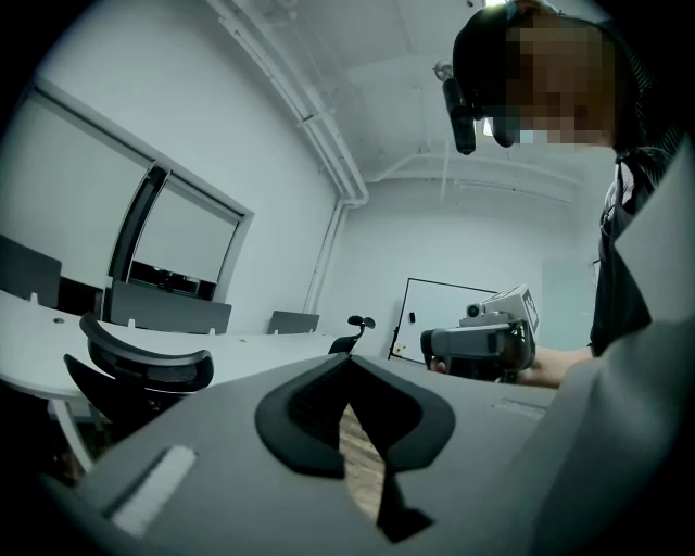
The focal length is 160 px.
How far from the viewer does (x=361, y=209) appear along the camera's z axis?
8.645 ft

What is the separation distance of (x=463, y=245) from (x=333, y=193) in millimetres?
1987

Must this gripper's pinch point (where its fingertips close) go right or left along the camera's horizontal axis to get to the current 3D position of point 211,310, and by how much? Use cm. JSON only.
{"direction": "left", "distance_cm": 97.5}

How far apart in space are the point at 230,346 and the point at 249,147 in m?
1.59

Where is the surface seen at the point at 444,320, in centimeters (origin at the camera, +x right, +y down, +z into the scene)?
(106.2, 50.1, 156.8)

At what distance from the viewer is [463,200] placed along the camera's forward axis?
2.06m

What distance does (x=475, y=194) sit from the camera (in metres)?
2.02

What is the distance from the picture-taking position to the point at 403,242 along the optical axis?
87.61 inches

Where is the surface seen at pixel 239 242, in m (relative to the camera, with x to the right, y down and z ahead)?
(-0.908, -0.271, 1.239)

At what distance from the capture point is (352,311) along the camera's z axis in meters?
2.23

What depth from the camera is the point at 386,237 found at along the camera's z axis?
2.34 metres

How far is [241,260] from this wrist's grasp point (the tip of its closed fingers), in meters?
1.43

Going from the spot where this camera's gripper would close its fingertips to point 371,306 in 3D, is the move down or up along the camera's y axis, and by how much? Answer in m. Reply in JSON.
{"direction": "down", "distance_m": 0.383}

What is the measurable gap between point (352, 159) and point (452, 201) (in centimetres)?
163.2

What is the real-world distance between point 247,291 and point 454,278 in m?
2.33

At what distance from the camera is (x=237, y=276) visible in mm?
1207

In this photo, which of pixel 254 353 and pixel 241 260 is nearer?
pixel 254 353

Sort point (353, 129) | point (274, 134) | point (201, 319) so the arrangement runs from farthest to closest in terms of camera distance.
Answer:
point (353, 129)
point (274, 134)
point (201, 319)

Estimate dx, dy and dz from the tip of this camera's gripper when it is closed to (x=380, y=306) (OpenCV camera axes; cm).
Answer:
(45.2, 37.7, 200.9)

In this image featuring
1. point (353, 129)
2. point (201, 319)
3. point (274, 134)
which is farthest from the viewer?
point (353, 129)

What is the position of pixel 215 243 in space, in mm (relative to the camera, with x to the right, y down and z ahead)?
(-1105, -261, 1160)

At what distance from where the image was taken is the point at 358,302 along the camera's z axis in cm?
223.2

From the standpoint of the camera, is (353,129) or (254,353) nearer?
(254,353)

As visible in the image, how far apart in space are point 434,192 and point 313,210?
6.296 feet

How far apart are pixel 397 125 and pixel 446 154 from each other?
3.019ft

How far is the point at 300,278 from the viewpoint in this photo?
194.9 centimetres

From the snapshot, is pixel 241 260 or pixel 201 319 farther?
pixel 241 260
